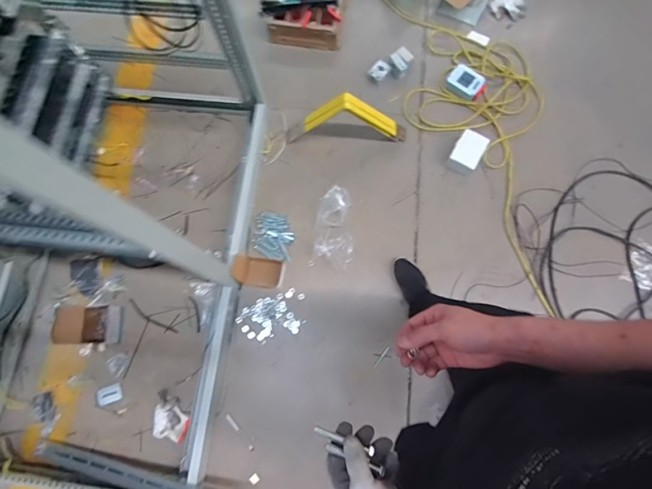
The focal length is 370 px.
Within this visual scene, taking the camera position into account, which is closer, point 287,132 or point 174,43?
point 174,43

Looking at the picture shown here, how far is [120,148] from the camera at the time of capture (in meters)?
1.447

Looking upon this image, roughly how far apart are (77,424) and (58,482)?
6.19 inches

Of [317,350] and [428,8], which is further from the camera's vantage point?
[428,8]

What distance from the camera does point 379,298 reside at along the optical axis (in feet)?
4.254

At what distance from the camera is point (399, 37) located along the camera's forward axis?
164.9 cm

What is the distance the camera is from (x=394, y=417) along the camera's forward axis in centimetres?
119.1

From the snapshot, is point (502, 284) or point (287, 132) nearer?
point (502, 284)

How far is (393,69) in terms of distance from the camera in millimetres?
1532

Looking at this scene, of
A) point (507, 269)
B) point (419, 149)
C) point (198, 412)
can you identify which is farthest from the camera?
point (419, 149)

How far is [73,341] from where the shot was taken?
1.218 meters

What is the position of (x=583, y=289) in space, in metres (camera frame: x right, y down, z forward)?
(0.896, 0.157, 1.296)

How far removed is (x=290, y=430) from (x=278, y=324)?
1.132ft

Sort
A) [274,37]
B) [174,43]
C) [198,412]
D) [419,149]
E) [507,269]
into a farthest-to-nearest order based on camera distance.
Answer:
[274,37]
[419,149]
[507,269]
[198,412]
[174,43]

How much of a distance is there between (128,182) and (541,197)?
1.565 m

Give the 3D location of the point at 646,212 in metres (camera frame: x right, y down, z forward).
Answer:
(1.160, -0.114, 1.344)

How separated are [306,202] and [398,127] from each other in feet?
1.530

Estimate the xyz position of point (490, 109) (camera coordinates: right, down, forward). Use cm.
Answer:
(66.4, -54.7, 150.1)

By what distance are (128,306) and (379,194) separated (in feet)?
3.273

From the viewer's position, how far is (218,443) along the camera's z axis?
118.0 cm

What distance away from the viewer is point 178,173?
1.459 metres

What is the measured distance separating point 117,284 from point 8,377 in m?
0.448

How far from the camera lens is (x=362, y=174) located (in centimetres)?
145.2
